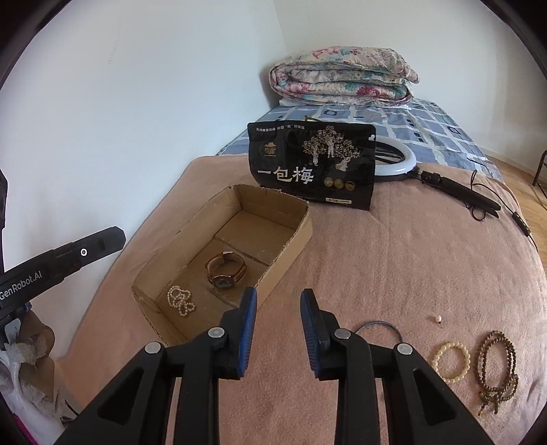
In this picture, how far from the camera is the spot at x=150, y=340? In cm, please. 26.3 cm
Using depth, how far is the spot at x=226, y=66 from the spot at x=263, y=123? In cm, please. 58.3 cm
What's the depth of the spot at x=263, y=123 in this frame? In cm, please. 34.4 cm
Which of the spot at x=356, y=195 or the spot at x=206, y=109 is the shorter distance from the camera? the spot at x=356, y=195
So which is further, the spot at x=201, y=189 or the spot at x=354, y=176? the spot at x=201, y=189
Find the depth of the spot at x=226, y=66. In cm, please. 62.6 cm
